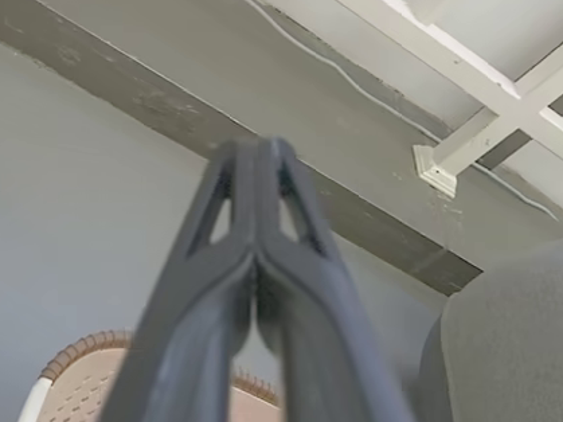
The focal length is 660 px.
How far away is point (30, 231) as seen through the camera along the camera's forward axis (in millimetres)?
605

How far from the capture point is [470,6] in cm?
105.0

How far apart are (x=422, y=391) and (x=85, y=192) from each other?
1.364 feet

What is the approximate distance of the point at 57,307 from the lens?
1.916 ft

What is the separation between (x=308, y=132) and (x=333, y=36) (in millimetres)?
273

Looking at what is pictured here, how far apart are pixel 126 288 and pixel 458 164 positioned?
555mm

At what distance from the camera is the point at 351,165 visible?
0.884m

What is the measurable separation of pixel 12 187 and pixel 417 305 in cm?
55.5

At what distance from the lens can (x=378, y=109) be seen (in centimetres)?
102.9

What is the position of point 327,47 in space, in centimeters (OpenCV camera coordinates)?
(7.4, -26.5, 105.1)

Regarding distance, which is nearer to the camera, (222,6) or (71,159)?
(71,159)

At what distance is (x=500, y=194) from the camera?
3.734ft

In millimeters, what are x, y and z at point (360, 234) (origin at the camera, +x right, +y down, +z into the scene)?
(104, 29, 900)

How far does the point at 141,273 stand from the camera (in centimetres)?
66.1

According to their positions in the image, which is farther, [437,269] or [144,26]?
[437,269]

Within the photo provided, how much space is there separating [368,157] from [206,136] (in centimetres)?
25.2

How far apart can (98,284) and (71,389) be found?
0.189 m

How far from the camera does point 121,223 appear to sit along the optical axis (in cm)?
68.0

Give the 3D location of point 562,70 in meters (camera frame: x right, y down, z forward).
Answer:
(0.365, -0.184, 0.868)

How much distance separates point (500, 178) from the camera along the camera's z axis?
3.798ft
